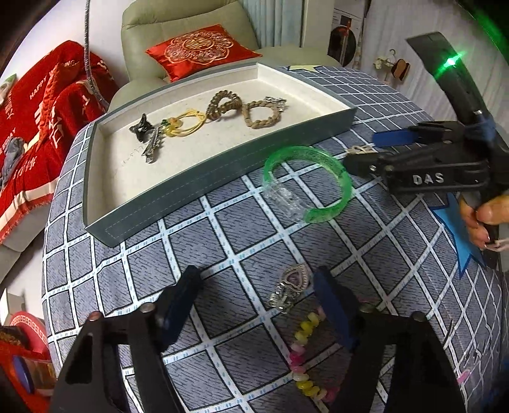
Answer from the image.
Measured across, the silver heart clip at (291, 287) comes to 18 millimetres.
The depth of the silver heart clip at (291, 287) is 117 millimetres.
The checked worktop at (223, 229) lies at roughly 140 millimetres from the camera.
